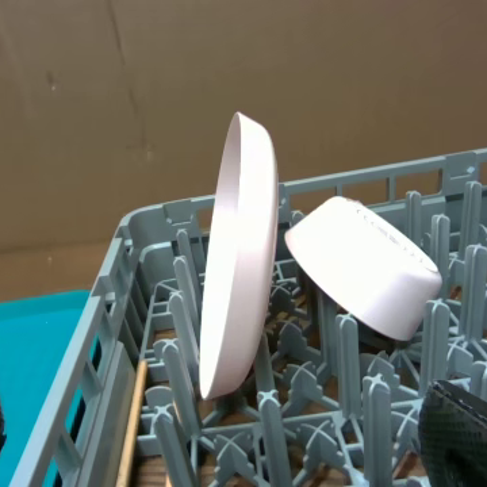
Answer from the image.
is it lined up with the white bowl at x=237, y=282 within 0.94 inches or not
No.
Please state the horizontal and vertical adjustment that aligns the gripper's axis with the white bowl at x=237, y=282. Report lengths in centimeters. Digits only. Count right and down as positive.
[1.3, 3.2]
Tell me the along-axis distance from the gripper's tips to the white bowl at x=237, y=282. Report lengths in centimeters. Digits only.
10.8
